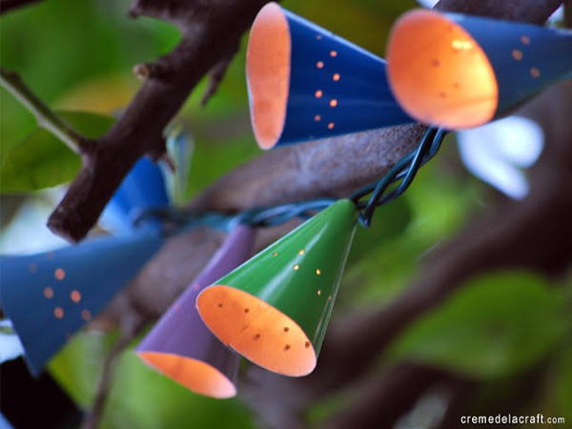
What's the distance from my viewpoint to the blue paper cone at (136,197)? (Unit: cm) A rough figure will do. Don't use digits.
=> Seventy-seven centimetres.
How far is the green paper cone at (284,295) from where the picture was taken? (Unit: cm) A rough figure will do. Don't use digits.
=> Fifty-one centimetres.
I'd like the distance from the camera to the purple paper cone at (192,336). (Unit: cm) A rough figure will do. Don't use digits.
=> Fifty-nine centimetres.
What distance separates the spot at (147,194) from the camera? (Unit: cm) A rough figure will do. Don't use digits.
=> Seventy-seven centimetres.
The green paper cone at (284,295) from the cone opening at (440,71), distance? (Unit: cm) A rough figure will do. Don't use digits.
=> Eleven centimetres.
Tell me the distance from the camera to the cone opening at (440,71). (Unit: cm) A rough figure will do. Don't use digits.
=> Forty-nine centimetres.
